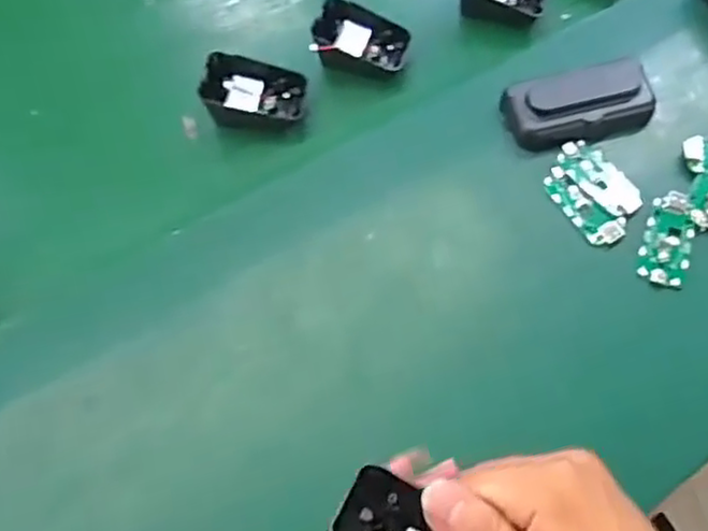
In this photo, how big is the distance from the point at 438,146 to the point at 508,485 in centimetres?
25.9

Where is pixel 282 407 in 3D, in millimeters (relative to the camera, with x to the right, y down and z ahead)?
(-38, 81, 445)

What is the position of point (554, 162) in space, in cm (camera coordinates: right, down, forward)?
(13.9, -7.1, 47.1)

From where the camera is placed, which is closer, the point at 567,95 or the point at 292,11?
the point at 567,95

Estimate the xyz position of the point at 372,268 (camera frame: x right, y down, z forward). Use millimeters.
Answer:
(14, 0, 461)

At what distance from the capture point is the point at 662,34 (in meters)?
0.52

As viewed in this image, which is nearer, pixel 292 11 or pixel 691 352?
pixel 691 352

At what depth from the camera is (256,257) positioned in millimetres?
470

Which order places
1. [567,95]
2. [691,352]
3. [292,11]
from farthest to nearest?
[292,11]
[567,95]
[691,352]

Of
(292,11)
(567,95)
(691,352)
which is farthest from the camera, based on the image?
(292,11)

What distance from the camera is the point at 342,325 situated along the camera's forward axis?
45.4cm

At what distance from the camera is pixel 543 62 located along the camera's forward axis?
0.51 m

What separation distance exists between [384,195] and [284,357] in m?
0.12

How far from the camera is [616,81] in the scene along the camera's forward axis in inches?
18.61

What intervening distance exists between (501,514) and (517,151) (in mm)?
263

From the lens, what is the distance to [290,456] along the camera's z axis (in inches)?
17.35

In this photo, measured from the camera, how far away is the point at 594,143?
18.69 inches

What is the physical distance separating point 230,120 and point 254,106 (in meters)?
0.02

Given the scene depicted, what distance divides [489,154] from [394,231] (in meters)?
0.09

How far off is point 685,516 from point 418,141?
84.3 cm

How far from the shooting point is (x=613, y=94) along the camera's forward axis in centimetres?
46.6

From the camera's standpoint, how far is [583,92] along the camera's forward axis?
0.47 m
